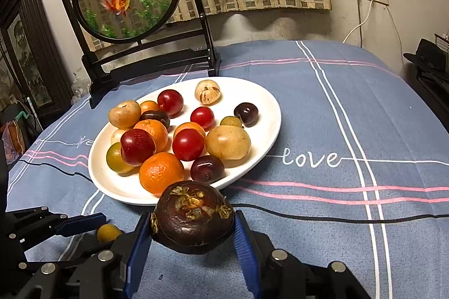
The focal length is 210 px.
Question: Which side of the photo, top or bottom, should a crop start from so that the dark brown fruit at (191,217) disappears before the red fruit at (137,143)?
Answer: Bottom.

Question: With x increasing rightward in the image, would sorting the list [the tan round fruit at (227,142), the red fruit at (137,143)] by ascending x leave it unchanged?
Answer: No.

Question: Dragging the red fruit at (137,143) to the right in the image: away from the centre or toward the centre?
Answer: Toward the centre.

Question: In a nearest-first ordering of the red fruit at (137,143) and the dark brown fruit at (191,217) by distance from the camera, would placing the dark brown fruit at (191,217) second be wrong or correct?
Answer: Wrong.

